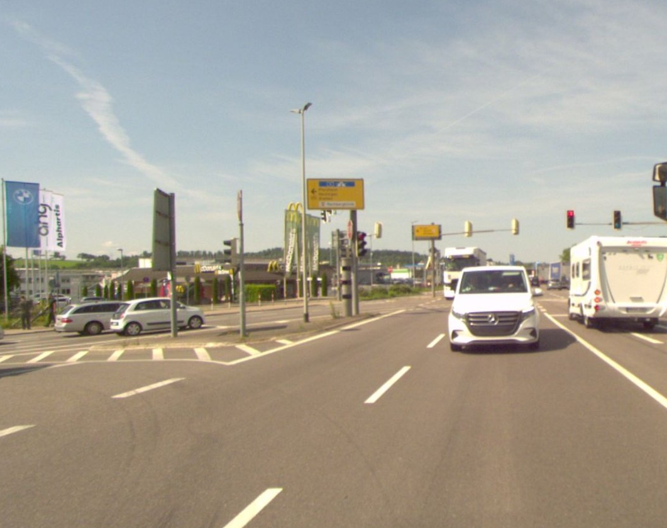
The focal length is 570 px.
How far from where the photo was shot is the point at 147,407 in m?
9.05

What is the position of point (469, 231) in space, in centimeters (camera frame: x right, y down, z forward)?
(1148, -271, 4671)

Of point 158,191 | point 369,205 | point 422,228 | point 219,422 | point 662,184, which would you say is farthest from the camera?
point 422,228

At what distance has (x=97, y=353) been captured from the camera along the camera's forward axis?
21374 mm

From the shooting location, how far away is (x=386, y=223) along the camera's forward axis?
49175 mm

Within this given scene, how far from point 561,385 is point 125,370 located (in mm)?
10048

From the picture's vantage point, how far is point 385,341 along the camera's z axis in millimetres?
16099

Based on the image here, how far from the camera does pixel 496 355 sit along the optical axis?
11637 mm

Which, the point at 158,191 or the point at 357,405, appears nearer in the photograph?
the point at 357,405

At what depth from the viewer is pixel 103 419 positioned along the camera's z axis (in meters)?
8.60

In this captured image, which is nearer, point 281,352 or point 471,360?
point 471,360

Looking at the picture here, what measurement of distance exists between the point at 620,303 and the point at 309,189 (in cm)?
1609

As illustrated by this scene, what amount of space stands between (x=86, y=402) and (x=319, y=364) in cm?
417

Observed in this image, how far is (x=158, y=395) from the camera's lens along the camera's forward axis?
10.1 metres

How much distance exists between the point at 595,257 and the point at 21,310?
35.0 meters

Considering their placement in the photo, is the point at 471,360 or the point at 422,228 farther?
the point at 422,228

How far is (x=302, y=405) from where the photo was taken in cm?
838

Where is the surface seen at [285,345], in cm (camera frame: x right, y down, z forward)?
(-110, 227, 1672)

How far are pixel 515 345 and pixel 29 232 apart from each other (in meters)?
31.6

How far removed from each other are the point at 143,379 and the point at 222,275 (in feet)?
196

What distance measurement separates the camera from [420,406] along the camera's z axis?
24.7 feet

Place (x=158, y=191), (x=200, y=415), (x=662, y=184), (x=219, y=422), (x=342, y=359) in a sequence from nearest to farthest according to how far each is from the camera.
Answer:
(x=662, y=184) < (x=219, y=422) < (x=200, y=415) < (x=342, y=359) < (x=158, y=191)

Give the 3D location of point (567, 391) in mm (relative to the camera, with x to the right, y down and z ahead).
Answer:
(3355, 1833, 7617)
